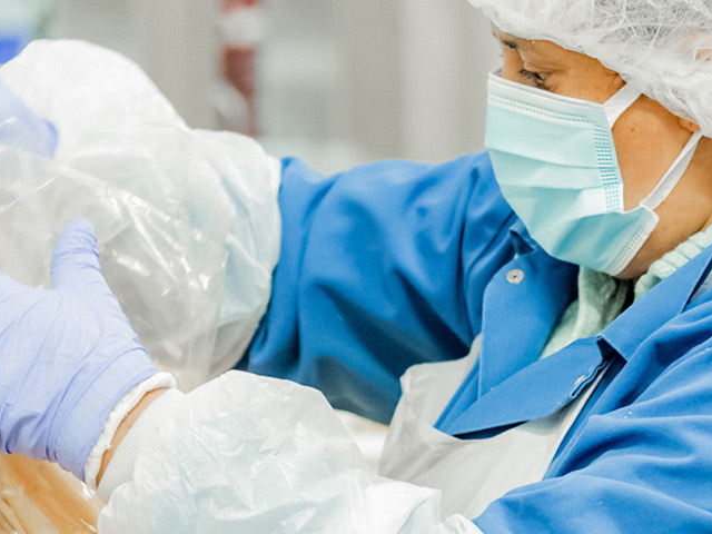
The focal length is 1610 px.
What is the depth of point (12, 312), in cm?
79.2
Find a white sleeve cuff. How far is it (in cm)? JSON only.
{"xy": [121, 418], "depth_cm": 78.7}
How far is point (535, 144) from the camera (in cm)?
94.6
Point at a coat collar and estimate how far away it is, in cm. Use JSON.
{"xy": [619, 337], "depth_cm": 91.5}
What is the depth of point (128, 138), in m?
1.04
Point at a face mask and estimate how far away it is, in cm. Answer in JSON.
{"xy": [570, 174], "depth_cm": 94.0}
